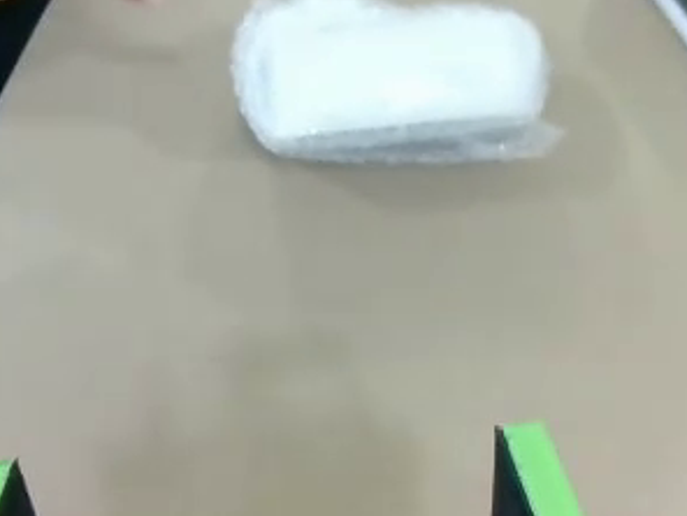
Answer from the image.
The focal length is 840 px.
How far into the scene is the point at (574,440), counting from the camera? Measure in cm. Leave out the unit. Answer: 45.0
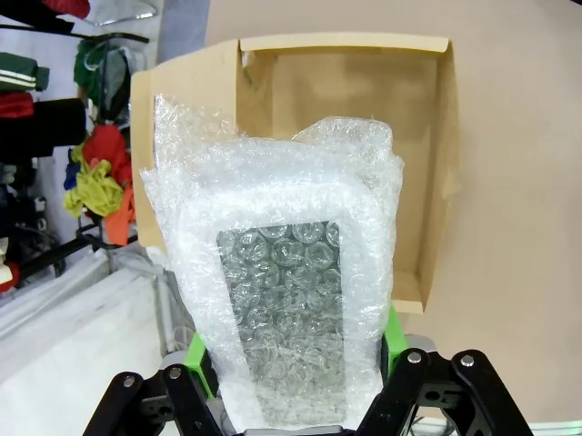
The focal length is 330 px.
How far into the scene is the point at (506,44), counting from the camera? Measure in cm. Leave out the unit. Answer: 26.5
